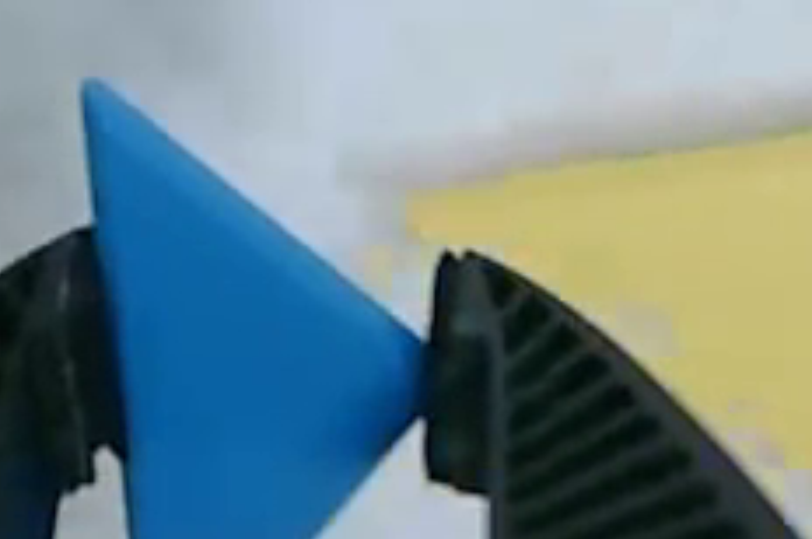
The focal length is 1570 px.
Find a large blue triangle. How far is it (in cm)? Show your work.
Position in the image: (267, 372)
Opposite edges: (124, 397), (416, 365)
Span in the image = √((416 − 124)² + (397 − 365)²) = 294 px
Actual span ≈ 2.3 cm
Depth = focal length × actual span ÷ span in the image = 1570 × 2.3 ÷ 294 = 12.3 cm
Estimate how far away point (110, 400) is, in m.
0.12
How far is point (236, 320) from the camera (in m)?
0.12
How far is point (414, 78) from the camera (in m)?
0.15
